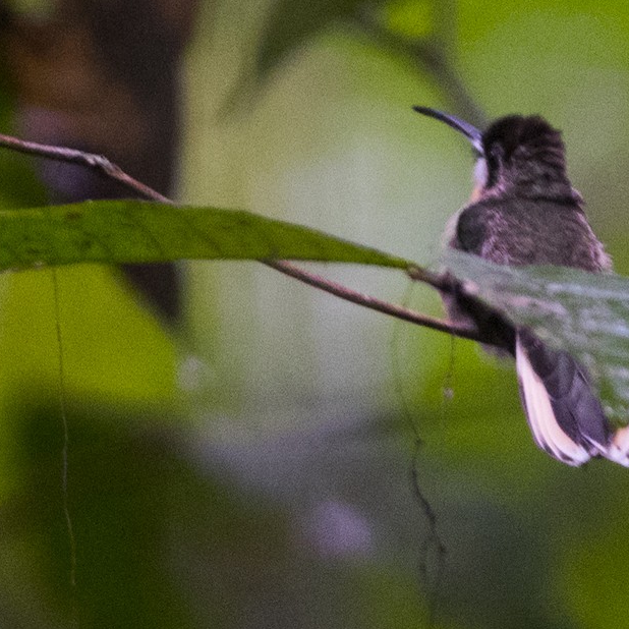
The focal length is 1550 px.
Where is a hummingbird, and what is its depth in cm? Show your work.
Pixel: (527, 236)
Opposite edges: (496, 121), (581, 463)
Size in the image = sqrt((581 - 496)**2 + (463 - 121)**2) = 352 px
Physical size ~ 9.2 cm
Distance = focal length * physical size / size in the image = 1550 * 9.2 / 352 = 40.5 cm
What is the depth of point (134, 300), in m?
0.51
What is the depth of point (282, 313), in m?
0.52
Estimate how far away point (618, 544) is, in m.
0.49
